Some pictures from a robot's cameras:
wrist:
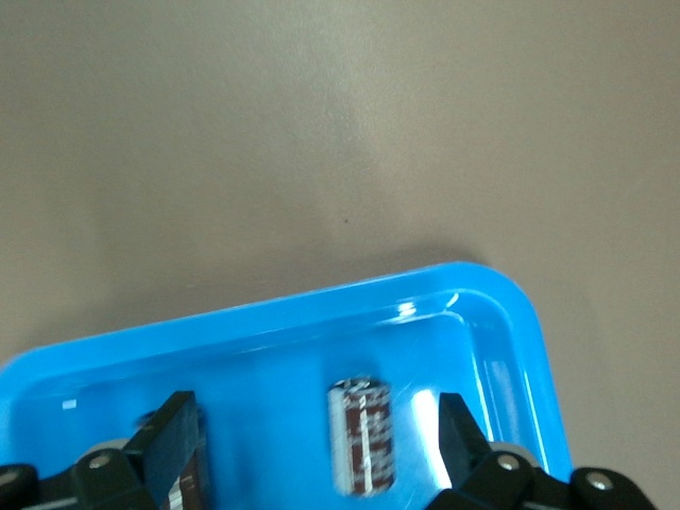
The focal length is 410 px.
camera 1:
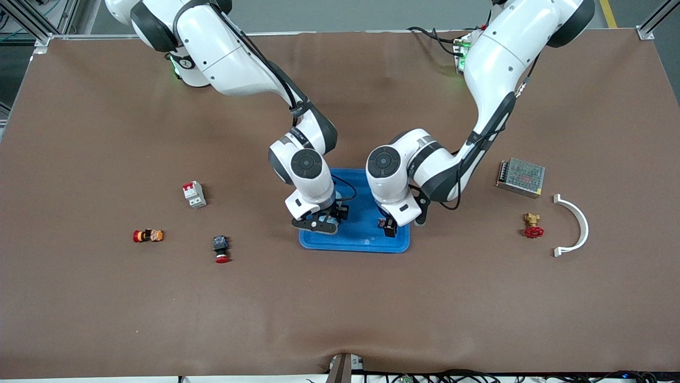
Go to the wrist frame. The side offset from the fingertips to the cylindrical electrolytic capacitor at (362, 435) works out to two centimetres to the right.
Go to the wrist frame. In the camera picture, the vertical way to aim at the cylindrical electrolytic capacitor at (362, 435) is down.
